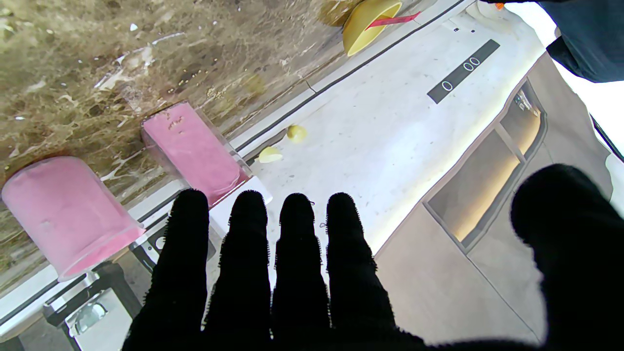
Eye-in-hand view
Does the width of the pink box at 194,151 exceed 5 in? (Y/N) N
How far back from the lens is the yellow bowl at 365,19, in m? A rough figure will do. 0.37 m
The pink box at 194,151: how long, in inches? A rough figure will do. 4 in
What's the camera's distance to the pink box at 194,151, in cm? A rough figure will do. 26 cm
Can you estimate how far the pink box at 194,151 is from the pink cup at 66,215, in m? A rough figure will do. 0.11 m
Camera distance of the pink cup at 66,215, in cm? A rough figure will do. 19 cm
